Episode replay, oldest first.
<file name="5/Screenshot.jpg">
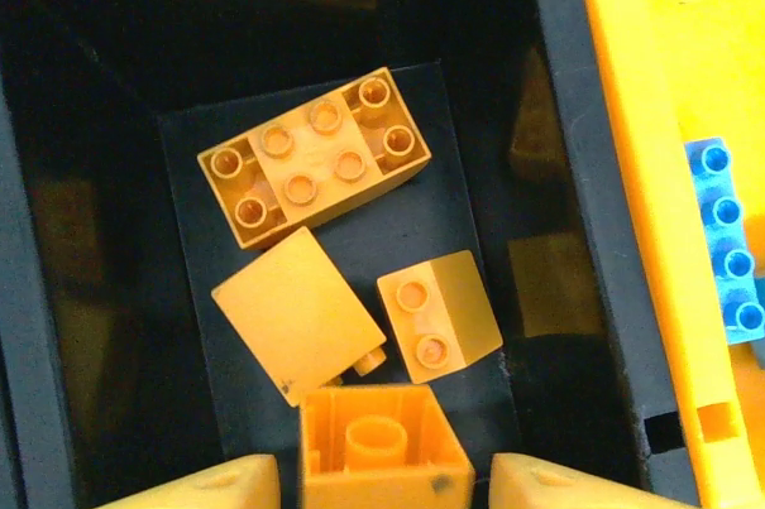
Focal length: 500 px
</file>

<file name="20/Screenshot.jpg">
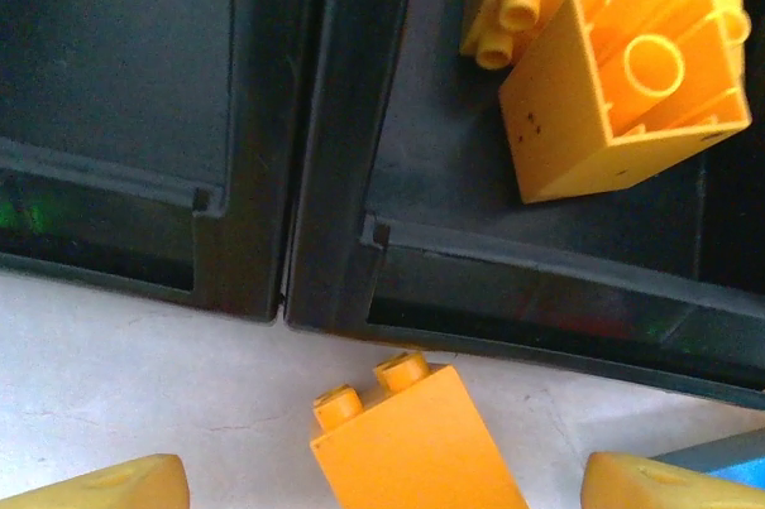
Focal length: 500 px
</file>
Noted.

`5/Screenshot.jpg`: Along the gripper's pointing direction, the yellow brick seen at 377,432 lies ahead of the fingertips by 1.1 centimeters.
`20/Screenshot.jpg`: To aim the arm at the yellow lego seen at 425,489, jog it 0.8 centimeters right and 0.2 centimeters down.
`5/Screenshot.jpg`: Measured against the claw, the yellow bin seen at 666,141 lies right.
